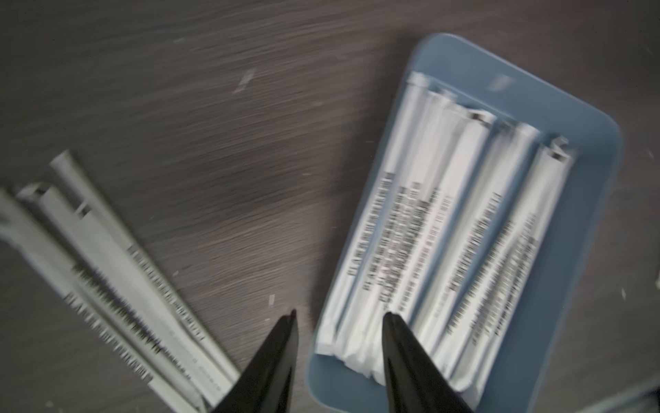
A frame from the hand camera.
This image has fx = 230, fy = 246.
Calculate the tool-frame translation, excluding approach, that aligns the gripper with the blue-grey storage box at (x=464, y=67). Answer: Right 10.0 centimeters, up 9.3 centimeters.
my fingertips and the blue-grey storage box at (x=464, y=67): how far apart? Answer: About 19.5 centimeters.
